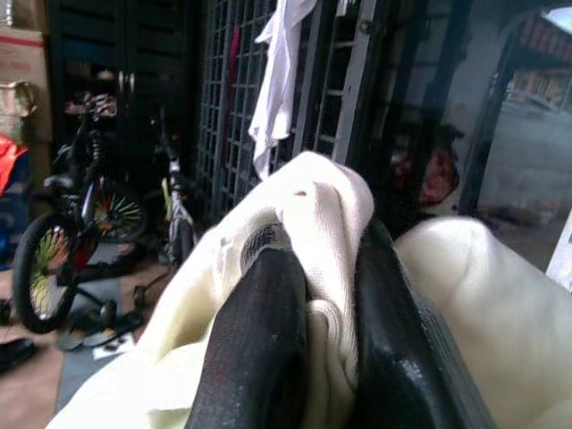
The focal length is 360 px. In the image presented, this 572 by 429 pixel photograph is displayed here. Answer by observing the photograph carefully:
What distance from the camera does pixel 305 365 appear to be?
5.9 cm

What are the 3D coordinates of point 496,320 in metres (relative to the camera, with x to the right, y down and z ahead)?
(0.056, 0.030, 0.095)

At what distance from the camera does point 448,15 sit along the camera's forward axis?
91.6cm

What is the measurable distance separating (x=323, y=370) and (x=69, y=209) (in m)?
1.519

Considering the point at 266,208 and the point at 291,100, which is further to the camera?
the point at 291,100

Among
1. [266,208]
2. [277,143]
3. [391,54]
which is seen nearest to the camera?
[266,208]

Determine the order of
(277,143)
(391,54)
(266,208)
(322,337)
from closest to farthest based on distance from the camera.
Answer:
(322,337) < (266,208) < (391,54) < (277,143)

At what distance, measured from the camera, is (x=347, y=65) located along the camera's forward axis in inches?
40.23

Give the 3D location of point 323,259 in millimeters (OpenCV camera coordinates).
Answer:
(8, 10, 72)

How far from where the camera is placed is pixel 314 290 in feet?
0.227

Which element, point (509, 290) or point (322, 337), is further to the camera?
point (509, 290)

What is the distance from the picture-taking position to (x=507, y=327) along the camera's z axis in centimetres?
10.0

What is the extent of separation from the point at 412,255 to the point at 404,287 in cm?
3.8

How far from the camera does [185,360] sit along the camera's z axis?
86mm

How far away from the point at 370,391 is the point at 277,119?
117.1 cm

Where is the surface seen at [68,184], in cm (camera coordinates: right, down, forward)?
(-78.6, -8.0, 132.0)

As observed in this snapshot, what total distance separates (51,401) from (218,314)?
1245 mm

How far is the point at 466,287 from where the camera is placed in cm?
9.3

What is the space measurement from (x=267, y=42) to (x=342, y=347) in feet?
4.230

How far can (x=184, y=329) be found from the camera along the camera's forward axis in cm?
9.5

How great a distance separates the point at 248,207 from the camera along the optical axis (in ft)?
0.327

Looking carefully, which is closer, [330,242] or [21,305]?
[330,242]
